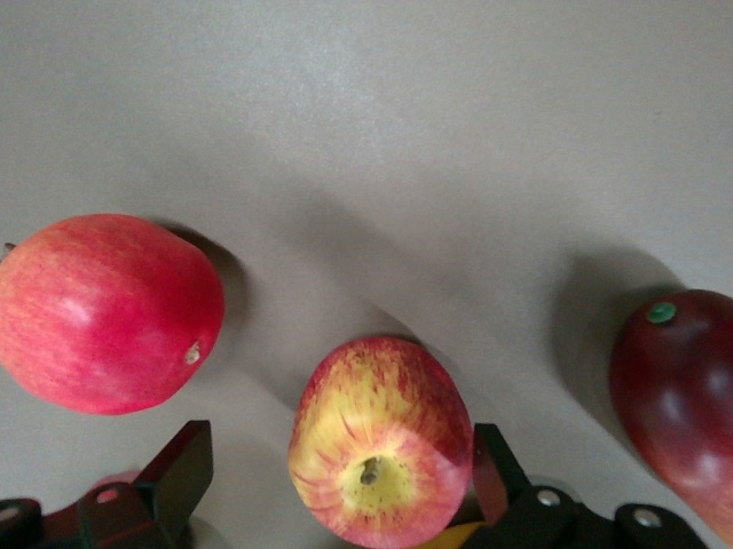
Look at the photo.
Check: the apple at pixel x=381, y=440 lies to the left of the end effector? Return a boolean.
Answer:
False
